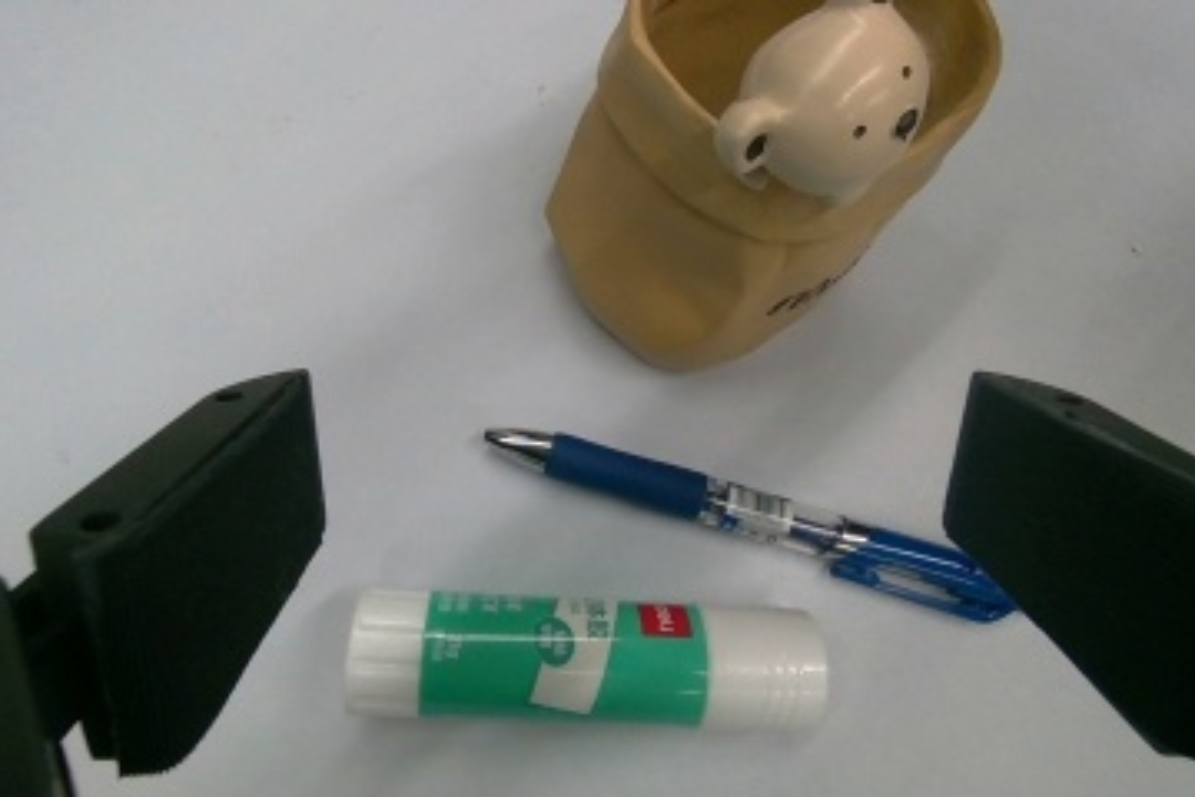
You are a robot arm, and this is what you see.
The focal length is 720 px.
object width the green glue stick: 2.3 cm
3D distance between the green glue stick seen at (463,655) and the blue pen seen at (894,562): 10.5 cm
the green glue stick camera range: 13.8 cm
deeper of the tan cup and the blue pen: the blue pen
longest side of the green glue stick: 9.4 cm
